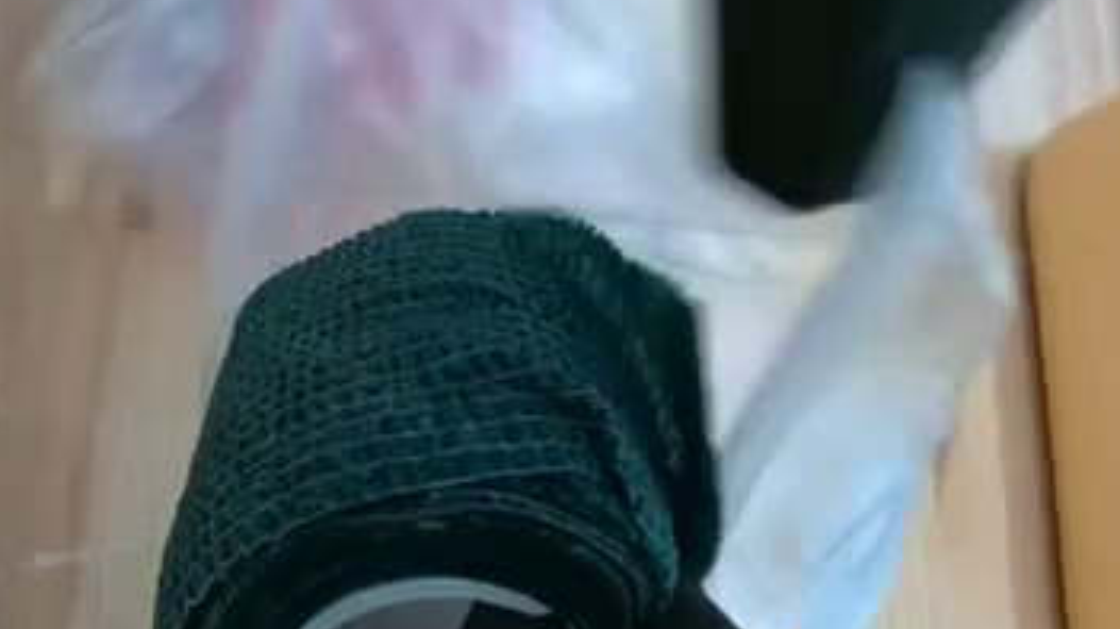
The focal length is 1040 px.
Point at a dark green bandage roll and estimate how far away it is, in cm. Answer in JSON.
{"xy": [454, 419], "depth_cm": 9.2}
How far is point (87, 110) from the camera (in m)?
0.170
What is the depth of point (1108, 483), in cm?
34.1
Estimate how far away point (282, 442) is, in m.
0.094
